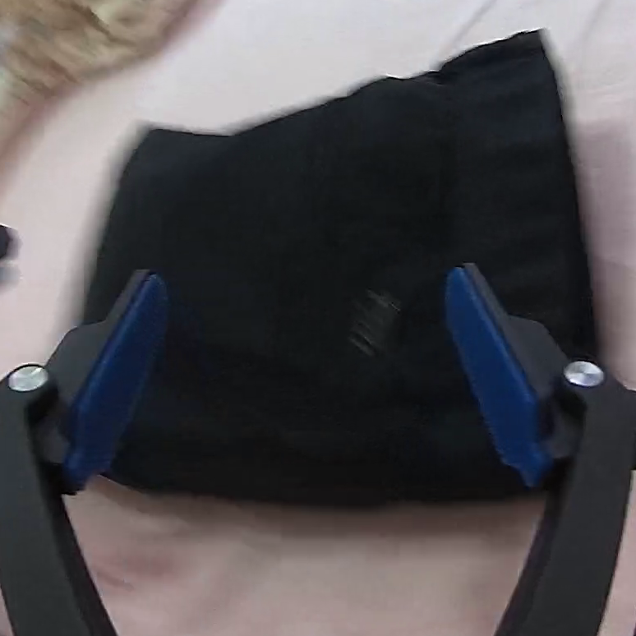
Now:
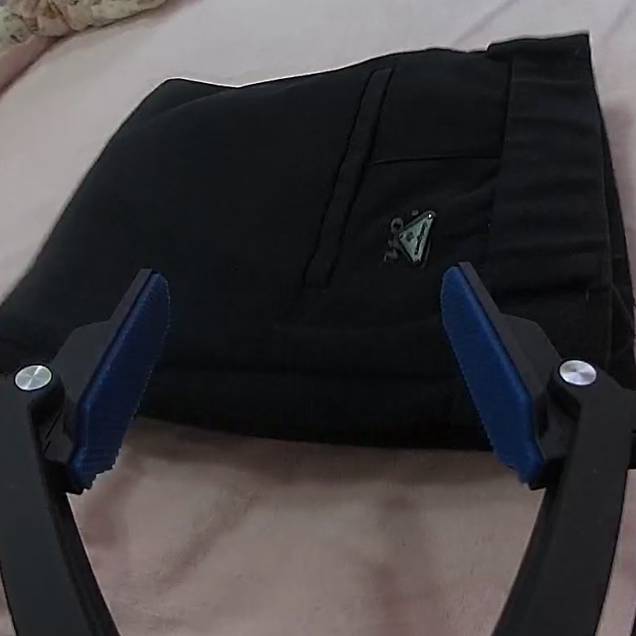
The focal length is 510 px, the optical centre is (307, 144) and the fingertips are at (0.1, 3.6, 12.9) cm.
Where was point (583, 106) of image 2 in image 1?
[547, 116]
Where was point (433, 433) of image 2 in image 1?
[421, 481]
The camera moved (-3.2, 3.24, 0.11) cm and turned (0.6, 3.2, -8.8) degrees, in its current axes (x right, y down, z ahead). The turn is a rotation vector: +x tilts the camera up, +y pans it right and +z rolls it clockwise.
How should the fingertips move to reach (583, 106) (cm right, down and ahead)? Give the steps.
In image 1: (547, 116)
Lens distortion: too large to triangulate
Depth by eye ≈ 19.7 cm
Right of the camera ≈ 12.0 cm
Down from the camera ≈ -1.7 cm
Offset = (right, down, depth) - fingertips = (12.0, -1.7, 19.7) - (0.1, 3.6, 12.9) = (11.9, -5.3, 6.8) cm
Between the fingers? no
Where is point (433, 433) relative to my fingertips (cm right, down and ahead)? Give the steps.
In image 1: (421, 481)
Lens distortion: too large to triangulate
Depth by eye ≈ 13.8 cm
Right of the camera ≈ 4.0 cm
Down from the camera ≈ 9.1 cm
Offset = (right, down, depth) - fingertips = (4.0, 9.1, 13.8) - (0.1, 3.6, 12.9) = (3.9, 5.5, 0.9) cm
Between the fingers? no
